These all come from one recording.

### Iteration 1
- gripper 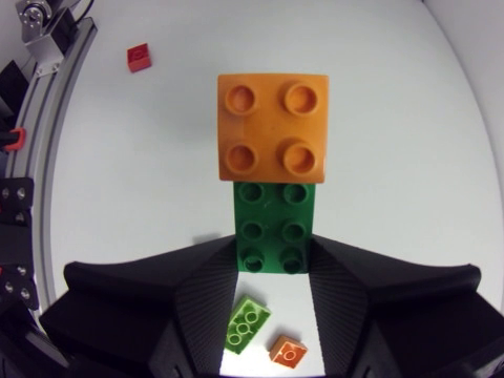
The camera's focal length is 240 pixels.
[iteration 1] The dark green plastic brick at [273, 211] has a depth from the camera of 9 cm.

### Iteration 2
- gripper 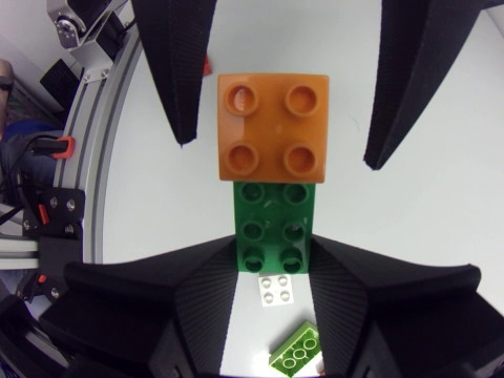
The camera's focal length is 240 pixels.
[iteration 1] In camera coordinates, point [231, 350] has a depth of 21 cm.
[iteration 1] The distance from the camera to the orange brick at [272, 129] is 7 cm.

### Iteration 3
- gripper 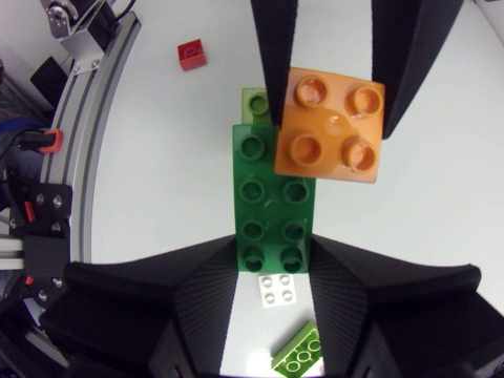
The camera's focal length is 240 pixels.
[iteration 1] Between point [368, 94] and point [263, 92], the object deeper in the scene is point [368, 94].
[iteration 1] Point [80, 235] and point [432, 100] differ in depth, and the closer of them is point [80, 235].
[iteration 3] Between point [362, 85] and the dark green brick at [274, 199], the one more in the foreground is point [362, 85].
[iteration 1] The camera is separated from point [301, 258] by 10 cm.
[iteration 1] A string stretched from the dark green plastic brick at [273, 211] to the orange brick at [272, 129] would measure 4 cm.
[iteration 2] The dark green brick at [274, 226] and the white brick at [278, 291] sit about 14 cm from each other.
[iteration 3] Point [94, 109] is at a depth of 24 cm.
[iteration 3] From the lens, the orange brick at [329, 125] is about 6 cm away.
